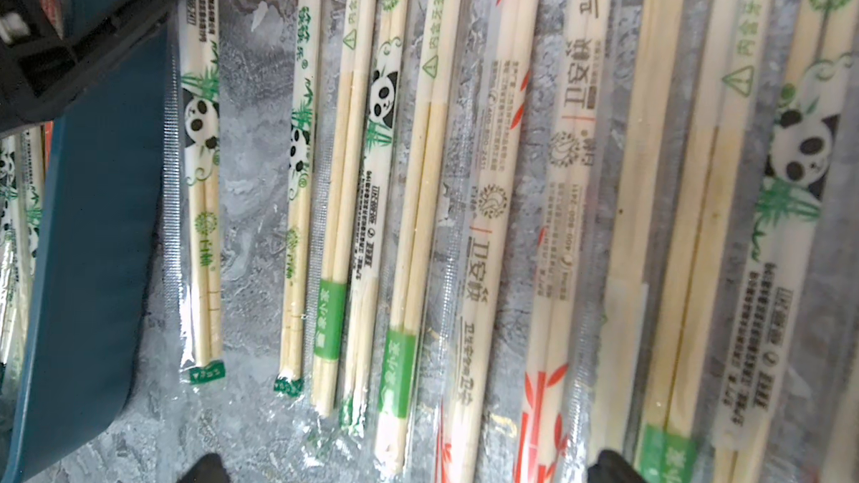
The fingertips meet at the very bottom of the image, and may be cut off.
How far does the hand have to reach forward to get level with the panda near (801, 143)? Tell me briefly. 4.3 centimetres more.
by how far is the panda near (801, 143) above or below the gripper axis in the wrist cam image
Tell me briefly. 5.1 centimetres up in the wrist view.
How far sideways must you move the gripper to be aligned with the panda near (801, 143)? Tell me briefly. Best guess: 8.8 centimetres to the right.
